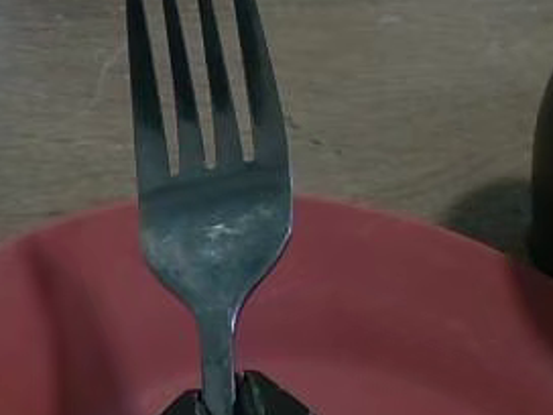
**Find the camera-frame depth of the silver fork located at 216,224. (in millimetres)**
121 millimeters

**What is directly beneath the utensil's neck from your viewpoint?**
The red plate or dish

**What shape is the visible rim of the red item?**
Its visible rim is a smooth, rounded curve.

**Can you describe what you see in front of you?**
I see a metal fork with four tines pointing away from me, its lower end at the tips of my dark gripper. Behind it is a red plate or shallow dish on a brownish, wood-like surface. Part of a dark object shows at the right edge.

